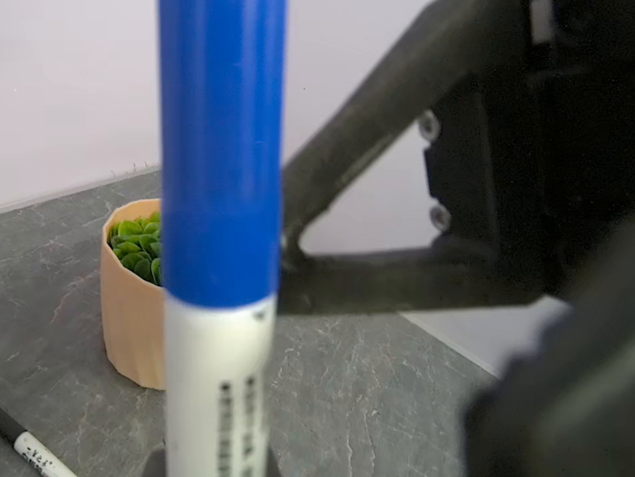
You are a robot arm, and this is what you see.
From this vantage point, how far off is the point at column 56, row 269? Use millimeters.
approximately 452 millimeters
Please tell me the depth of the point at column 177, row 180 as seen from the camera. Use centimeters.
approximately 4.4 centimeters
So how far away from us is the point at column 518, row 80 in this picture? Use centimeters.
approximately 10.8 centimeters
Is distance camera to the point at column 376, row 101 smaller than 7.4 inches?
yes
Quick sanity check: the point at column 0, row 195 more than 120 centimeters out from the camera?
no
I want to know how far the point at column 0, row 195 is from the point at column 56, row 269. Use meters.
approximately 0.148 meters
